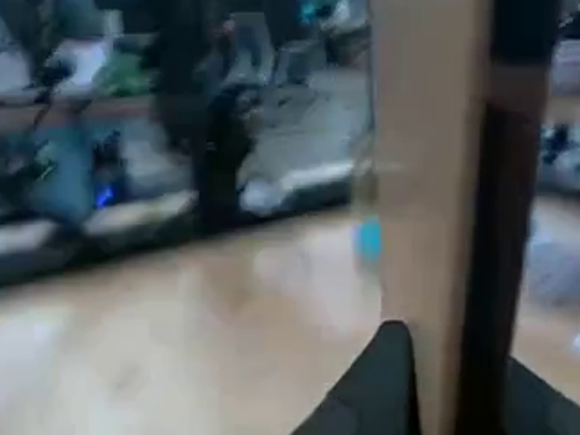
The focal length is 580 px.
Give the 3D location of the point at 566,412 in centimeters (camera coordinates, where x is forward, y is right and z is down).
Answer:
(6.4, 3.2, 2.3)

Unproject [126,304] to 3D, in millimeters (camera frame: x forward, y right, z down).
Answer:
(531, -139, 76)

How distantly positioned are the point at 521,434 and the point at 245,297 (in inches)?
18.29

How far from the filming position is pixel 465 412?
0.06 m

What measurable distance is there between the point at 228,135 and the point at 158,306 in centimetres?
20.6

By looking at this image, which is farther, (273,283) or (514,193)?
(273,283)

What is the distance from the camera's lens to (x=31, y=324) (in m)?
0.51

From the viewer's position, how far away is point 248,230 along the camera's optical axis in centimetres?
68.7

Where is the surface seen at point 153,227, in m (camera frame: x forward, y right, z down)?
(0.653, -0.142, 0.011)

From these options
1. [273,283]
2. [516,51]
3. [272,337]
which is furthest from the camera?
[273,283]

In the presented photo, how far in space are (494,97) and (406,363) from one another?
4.4 centimetres

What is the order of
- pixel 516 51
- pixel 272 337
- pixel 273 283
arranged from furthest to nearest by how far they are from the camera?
pixel 273 283, pixel 272 337, pixel 516 51

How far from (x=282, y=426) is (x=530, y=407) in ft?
0.95

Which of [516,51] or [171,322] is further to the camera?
[171,322]

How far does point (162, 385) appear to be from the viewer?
397 mm

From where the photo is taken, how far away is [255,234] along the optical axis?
0.68 meters

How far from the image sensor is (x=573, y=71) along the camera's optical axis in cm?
45.0

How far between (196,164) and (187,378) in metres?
0.29

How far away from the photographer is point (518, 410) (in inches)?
2.53

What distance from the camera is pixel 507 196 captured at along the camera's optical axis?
53 mm

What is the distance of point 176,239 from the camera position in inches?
26.05

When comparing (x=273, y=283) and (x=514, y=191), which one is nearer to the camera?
(x=514, y=191)

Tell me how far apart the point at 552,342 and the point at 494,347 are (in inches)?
14.75
